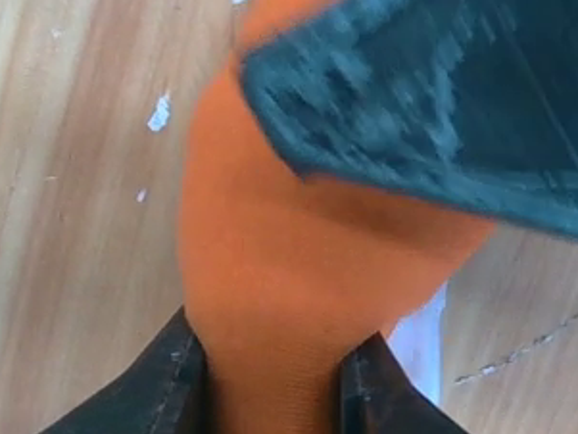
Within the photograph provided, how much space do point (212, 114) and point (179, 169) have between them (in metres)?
0.04

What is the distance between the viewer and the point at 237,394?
119 mm

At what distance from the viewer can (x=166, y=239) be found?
0.16m

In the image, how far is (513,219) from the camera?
78 mm

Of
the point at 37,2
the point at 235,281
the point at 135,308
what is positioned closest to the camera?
the point at 235,281

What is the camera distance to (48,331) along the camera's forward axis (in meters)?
0.16

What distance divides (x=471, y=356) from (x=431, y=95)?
0.411ft

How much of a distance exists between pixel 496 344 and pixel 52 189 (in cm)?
10.7

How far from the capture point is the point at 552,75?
7.4 centimetres

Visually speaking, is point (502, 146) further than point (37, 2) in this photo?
No

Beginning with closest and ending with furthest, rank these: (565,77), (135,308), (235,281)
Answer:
(565,77)
(235,281)
(135,308)

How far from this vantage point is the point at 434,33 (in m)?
0.08

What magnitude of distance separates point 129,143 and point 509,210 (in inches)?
3.56

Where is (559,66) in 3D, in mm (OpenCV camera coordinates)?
(24, -13, 73)

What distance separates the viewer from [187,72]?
5.97 inches

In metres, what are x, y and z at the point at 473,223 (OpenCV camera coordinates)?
(0.028, 0.001, 0.123)

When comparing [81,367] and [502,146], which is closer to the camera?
[502,146]

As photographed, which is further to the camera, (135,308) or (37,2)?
(135,308)

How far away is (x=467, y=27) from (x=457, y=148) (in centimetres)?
1.1

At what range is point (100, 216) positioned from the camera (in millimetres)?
154

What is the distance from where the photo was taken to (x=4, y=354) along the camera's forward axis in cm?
15.6

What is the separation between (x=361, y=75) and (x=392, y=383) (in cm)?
4.4

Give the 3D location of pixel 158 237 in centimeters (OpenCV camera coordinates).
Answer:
(-2.5, 0.4, 15.9)
